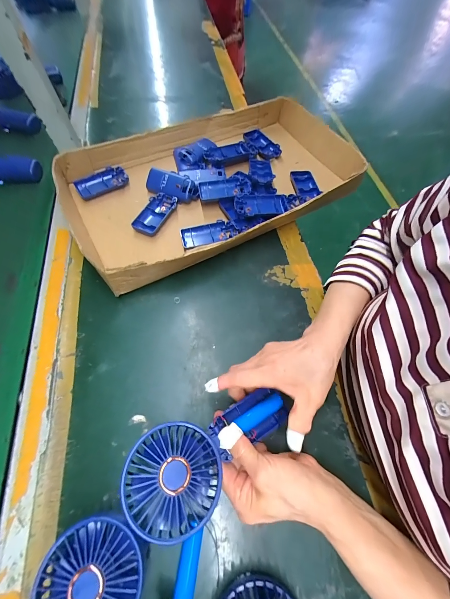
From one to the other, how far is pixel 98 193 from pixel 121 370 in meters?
0.34

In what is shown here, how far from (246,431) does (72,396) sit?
219mm

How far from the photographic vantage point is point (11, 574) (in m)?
0.23

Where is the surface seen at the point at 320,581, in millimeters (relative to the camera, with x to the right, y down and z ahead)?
(94, 280, 241)

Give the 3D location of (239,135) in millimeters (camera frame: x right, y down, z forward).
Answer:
(37, -412, 612)

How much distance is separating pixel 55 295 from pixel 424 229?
0.48 meters

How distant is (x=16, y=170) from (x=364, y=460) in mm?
758

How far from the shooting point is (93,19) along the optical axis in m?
0.93

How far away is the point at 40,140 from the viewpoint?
0.56m

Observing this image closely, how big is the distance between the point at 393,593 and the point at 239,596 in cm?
12.8

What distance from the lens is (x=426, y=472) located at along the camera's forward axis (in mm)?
189

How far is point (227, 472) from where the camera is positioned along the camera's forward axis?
0.24 metres

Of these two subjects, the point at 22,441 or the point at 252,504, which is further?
the point at 22,441

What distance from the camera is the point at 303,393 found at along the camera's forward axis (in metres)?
0.24

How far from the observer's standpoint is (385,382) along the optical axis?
8.83 inches

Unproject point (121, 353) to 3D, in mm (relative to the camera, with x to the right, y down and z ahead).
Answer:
(-139, 73, 329)

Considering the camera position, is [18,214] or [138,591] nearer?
[138,591]

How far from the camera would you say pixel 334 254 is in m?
1.73

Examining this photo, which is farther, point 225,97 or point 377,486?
point 225,97

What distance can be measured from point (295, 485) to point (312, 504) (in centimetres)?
1.9

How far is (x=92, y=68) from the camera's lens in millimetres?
730

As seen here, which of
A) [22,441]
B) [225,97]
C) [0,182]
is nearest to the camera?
[22,441]

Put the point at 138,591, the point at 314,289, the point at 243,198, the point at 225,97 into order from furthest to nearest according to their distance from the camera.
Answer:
the point at 225,97
the point at 243,198
the point at 314,289
the point at 138,591
